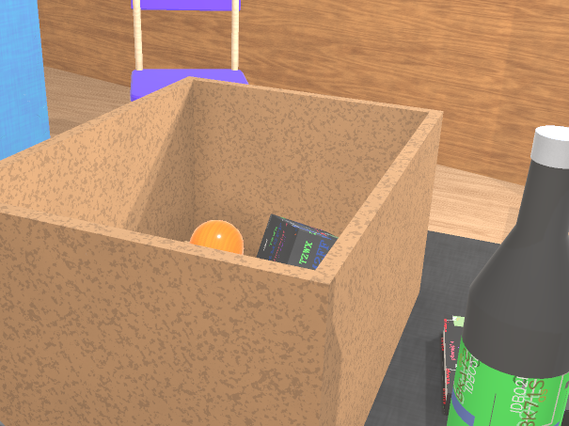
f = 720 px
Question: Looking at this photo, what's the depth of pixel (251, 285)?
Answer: The camera is 43.9 cm from pixel (251, 285).

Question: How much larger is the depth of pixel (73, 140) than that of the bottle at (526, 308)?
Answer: Pixel (73, 140) is farther by 19.7 cm.

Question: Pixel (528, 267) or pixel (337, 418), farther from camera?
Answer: My answer is pixel (337, 418).

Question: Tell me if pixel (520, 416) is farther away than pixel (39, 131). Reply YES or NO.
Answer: NO

